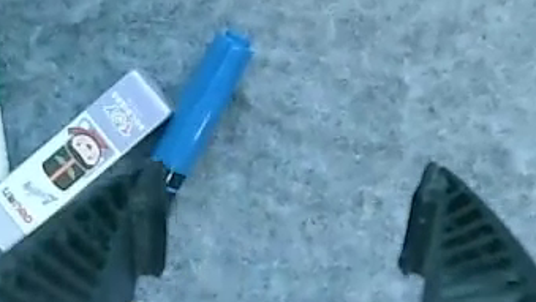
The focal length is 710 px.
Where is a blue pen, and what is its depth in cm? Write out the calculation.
Position in the image: (204, 100)
Endpoints: (178, 98), (217, 119)
Size in pixels = √((217 - 178)² + (119 - 98)²) = 44 px
Real size ≈ 1.2 cm
Depth = focal length × real size / size in pixels = 710 × 1.2 / 44 = 19.4 cm
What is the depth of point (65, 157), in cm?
19.0
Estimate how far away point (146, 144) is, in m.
0.202
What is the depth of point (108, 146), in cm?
18.9
